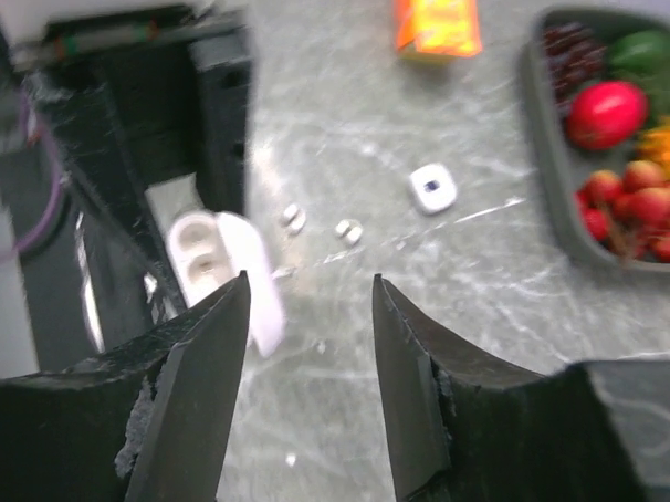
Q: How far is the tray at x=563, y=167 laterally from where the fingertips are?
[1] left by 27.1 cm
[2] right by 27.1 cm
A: 2
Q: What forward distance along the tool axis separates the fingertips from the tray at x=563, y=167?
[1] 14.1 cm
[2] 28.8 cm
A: 2
